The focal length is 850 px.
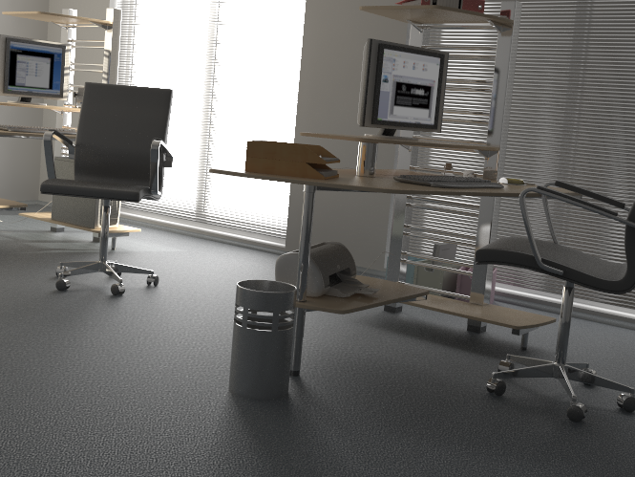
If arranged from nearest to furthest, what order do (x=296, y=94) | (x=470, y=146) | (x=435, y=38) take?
(x=470, y=146) → (x=435, y=38) → (x=296, y=94)

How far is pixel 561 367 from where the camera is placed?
3.17 m

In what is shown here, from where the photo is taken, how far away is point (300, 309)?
3118 mm

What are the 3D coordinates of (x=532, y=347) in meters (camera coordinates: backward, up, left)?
(-3.92, -0.49, -0.98)

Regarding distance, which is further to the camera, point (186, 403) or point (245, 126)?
point (245, 126)

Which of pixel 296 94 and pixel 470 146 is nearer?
pixel 470 146

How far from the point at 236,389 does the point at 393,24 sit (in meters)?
3.08

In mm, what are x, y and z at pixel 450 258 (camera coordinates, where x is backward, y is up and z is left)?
(-4905, -114, -761)

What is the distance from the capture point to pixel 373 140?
344 cm

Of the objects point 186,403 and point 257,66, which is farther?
point 257,66

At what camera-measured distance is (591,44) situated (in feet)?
15.1

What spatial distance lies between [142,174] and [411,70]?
1.60m

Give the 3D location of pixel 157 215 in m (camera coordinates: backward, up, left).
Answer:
(-6.77, 0.18, 1.29)

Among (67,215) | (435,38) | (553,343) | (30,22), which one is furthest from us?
(30,22)

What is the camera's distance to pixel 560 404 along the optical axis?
3118 millimetres

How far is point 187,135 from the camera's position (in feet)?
21.1

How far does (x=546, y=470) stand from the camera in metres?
2.49

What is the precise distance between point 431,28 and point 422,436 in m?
2.24

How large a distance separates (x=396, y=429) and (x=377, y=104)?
1508 mm

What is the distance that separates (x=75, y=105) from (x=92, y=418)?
339 cm

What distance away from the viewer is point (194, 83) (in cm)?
634

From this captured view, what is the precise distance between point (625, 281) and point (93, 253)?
3.41 metres

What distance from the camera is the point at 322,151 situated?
3294 millimetres
